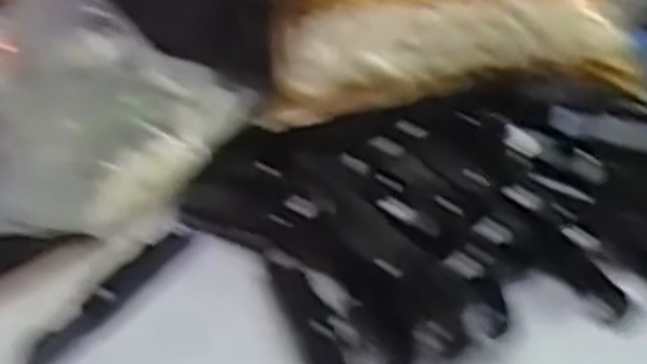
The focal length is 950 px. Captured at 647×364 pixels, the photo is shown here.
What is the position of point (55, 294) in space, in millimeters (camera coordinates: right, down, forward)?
(-143, 60, 547)

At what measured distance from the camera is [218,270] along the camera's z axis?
570 mm

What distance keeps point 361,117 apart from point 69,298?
0.644ft

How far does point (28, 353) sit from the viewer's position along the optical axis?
52.5 centimetres

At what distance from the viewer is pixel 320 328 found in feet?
1.713

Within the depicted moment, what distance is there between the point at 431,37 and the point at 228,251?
7.00 inches

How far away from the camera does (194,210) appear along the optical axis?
0.595 metres

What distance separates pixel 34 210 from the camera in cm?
55.2

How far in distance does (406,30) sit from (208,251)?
7.00 inches

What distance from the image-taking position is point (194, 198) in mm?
599

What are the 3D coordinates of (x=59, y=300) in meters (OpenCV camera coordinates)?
(-0.140, 0.063, 0.544)

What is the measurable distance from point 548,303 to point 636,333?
0.053 meters

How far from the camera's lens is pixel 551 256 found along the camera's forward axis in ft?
1.745

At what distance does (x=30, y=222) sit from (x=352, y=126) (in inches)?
7.57

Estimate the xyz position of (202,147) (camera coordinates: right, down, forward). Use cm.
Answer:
(-7.4, -2.2, 60.6)

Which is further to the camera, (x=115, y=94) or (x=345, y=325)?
(x=115, y=94)

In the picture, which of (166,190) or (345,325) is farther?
(166,190)

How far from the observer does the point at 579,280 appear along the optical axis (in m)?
0.558

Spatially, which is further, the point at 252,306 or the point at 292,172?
the point at 292,172

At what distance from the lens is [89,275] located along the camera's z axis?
1.830 feet

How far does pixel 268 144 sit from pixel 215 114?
1.51 inches
